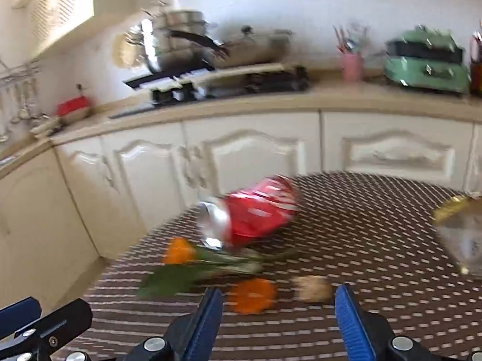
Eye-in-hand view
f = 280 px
<question>Would the orange flower @ (x=250, y=297) lead if the stove @ (x=293, y=79) and the orange flower @ (x=250, y=297) got reeled in toward the camera together?
A: no
B: yes</question>
<answer>B</answer>
<question>Rotating the picture 90 degrees counterclockwise, which would sit farther left, the orange flower @ (x=250, y=297) or the stove @ (x=293, y=79)?
A: the stove
B: the orange flower</question>
<answer>A</answer>
